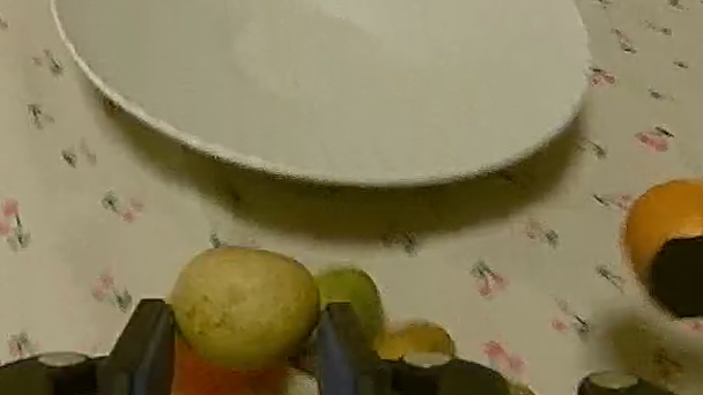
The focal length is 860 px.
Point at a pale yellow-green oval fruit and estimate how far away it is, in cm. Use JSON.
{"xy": [248, 310], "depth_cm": 15.0}
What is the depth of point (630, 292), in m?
0.277
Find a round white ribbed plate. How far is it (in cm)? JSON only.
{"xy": [293, 23], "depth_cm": 37.4}
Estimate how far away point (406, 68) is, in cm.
35.5
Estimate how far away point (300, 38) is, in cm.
36.8
